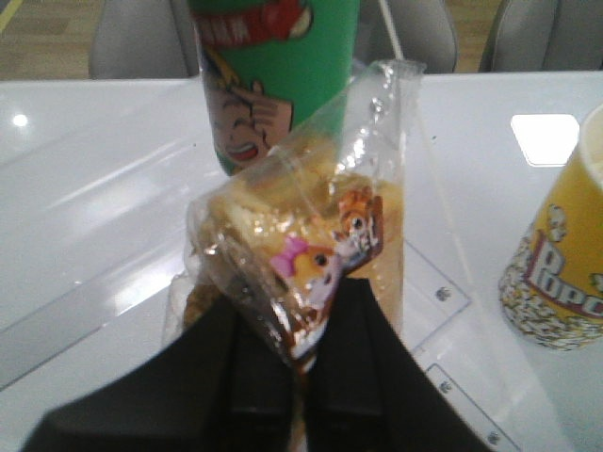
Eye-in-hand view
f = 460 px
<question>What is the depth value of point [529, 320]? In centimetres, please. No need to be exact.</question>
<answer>37 cm.</answer>
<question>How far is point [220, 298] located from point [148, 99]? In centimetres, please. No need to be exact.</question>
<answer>51 cm.</answer>
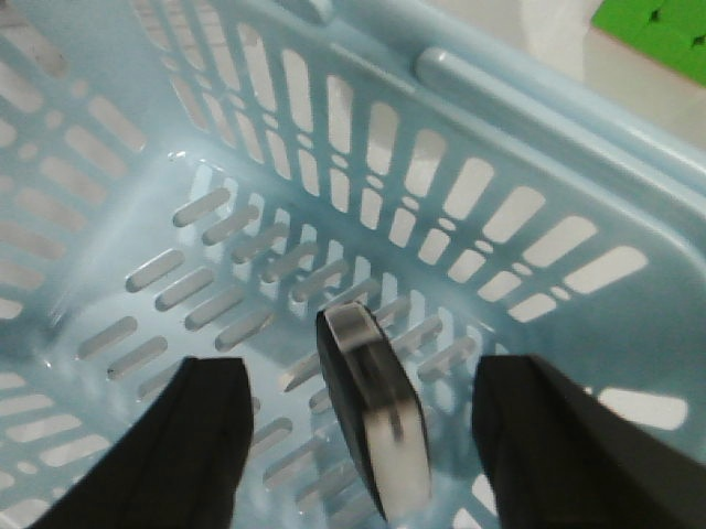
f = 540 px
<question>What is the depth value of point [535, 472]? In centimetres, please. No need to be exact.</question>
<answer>8 cm.</answer>
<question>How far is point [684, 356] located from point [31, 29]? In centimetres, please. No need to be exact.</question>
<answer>27 cm.</answer>
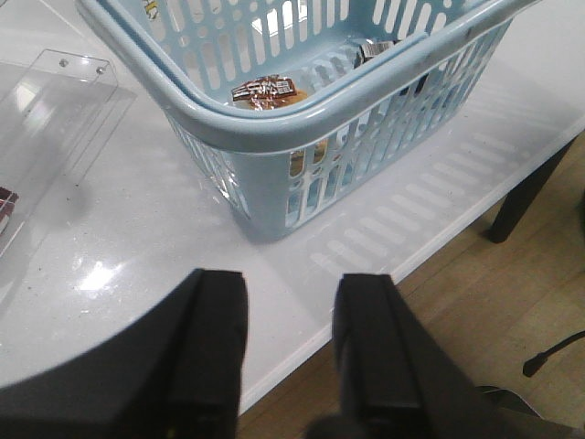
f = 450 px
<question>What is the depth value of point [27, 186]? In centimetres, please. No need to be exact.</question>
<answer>43 cm.</answer>
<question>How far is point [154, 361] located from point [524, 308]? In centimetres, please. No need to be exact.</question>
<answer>126 cm.</answer>
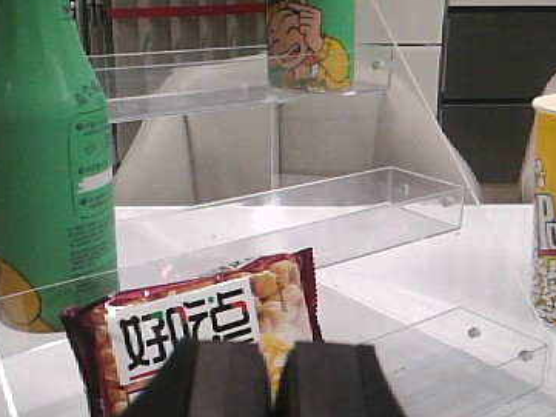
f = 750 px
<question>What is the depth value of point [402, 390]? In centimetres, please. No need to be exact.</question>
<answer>52 cm.</answer>
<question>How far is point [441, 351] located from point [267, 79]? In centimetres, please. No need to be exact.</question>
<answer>25 cm.</answer>
